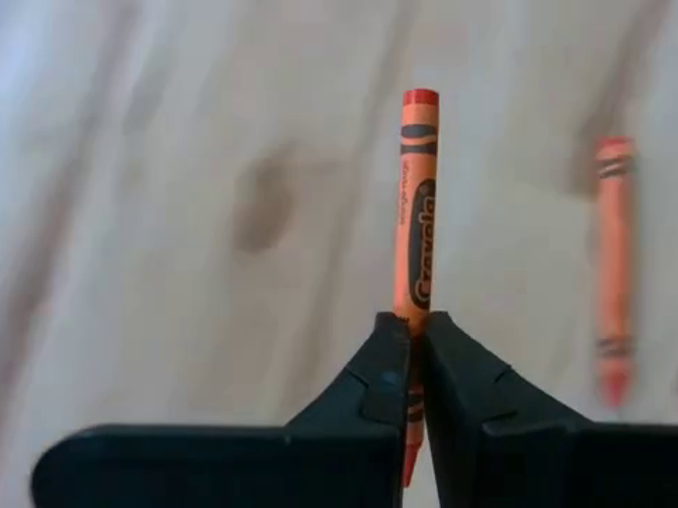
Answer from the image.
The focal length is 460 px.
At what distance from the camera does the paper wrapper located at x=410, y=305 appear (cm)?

9.8

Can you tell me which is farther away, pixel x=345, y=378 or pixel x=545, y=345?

pixel x=545, y=345

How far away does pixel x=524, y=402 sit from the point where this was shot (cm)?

6.2

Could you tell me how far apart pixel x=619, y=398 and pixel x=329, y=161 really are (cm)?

12.9

